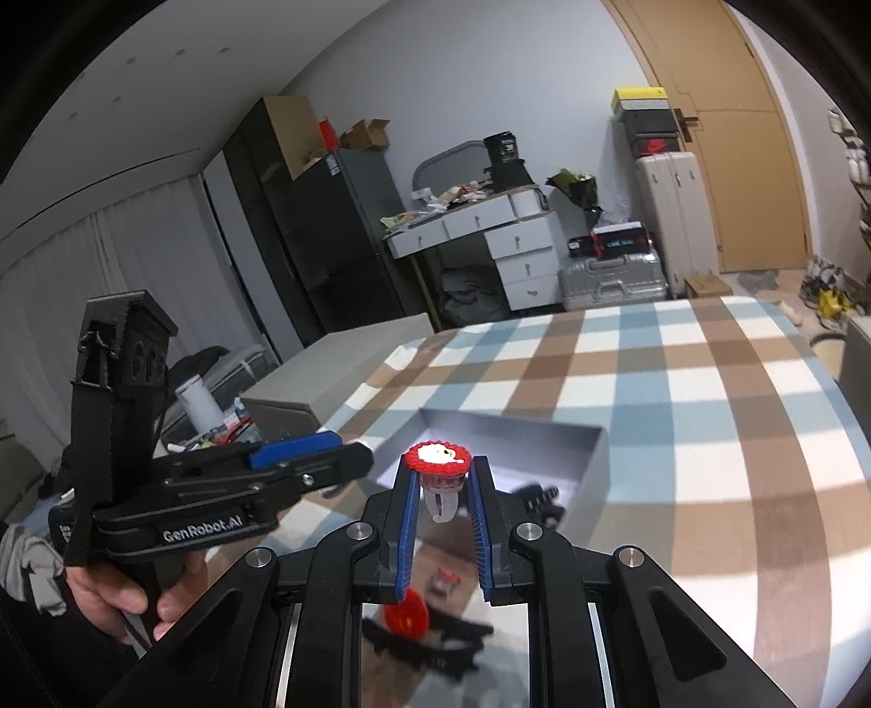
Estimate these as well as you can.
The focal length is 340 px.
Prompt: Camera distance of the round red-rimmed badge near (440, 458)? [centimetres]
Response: 11.3 cm

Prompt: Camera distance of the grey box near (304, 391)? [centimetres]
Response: 57.6 cm

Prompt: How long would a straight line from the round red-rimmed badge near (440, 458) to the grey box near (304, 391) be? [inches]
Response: 20.8 in

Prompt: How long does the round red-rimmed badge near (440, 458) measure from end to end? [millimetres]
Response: 23 mm

